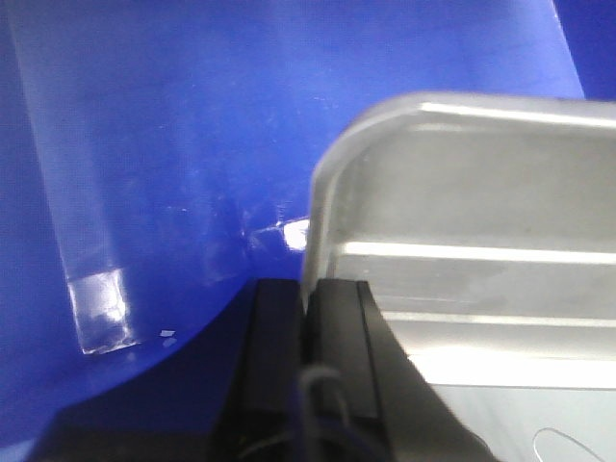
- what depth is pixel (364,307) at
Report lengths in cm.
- Its depth is about 10.5 centimetres.
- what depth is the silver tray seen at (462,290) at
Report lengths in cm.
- Its depth is about 14.6 centimetres.
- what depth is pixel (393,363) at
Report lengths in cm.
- Its depth is about 8.4 centimetres.
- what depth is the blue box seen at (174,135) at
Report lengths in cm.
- Its depth is about 32.2 centimetres.
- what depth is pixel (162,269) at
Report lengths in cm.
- Its depth is about 30.7 centimetres.
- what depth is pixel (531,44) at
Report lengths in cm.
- Its depth is about 35.6 centimetres.
